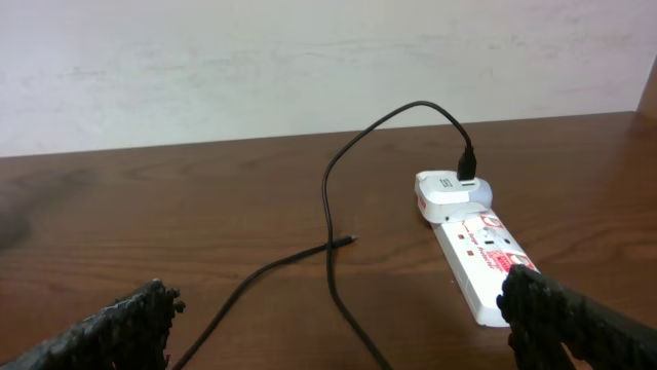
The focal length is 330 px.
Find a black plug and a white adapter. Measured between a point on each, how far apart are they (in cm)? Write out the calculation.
Black plug: pixel (466, 170), depth: about 33.6 cm
White adapter: pixel (482, 251), depth: about 29.4 cm
Difference across the image: about 7.4 cm
Depth difference = 33.6 - 29.4 = 4.2 cm
Total distance = sqrt(difference across the image^2 + depth difference^2) = sqrt(7.4^2 + 4.2^2) = 8.5 cm
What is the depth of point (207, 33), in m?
0.527
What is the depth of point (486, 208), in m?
0.331
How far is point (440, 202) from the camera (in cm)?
32.5
